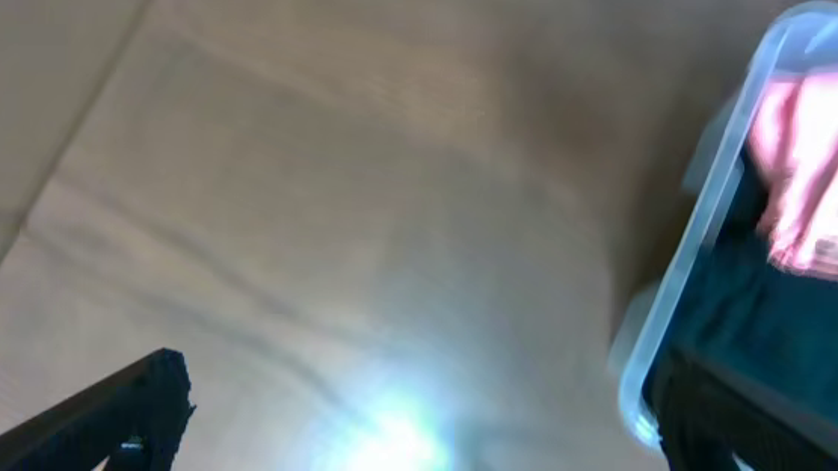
Q: Relative to my fingertips, how far to the side is the container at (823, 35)?
A: 10.4 inches to the right
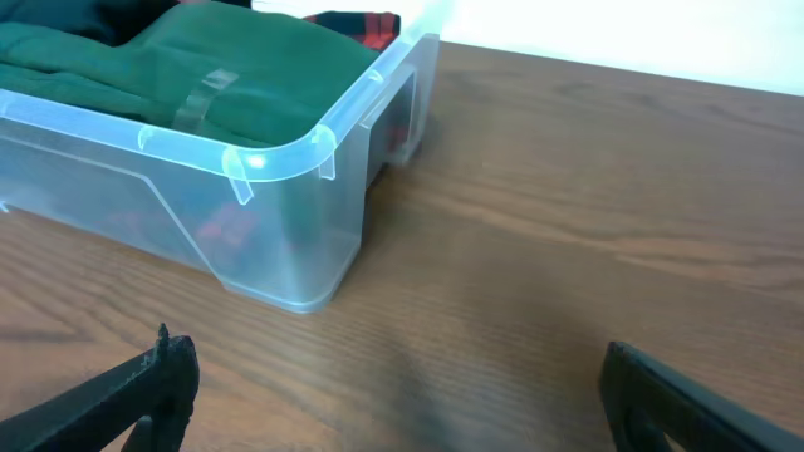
Q: Relative to my fingertips, how far to the side is the container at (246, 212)?
A: 2.9 inches to the left
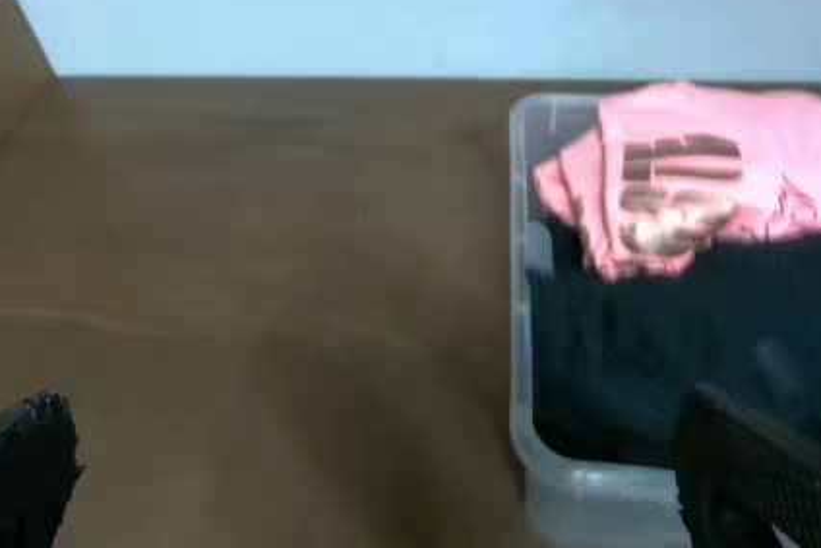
Q: Relative to my fingertips, how far to the side is the black garment at (790, 322)?
A: 8.2 inches to the right
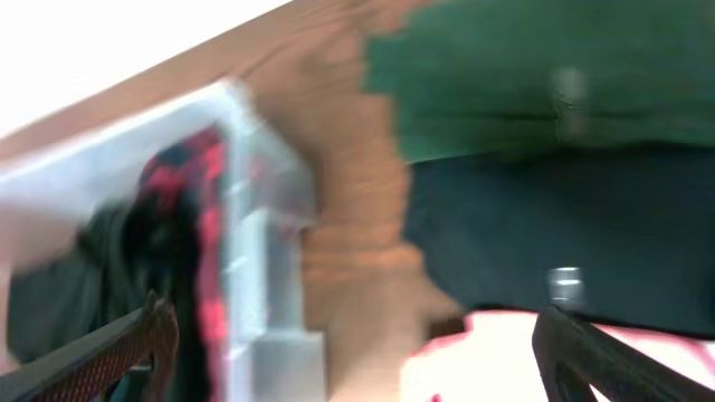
Q: Relative to my fingertips, how far to the side is the black garment at (601, 211)?
A: 6.5 inches to the right
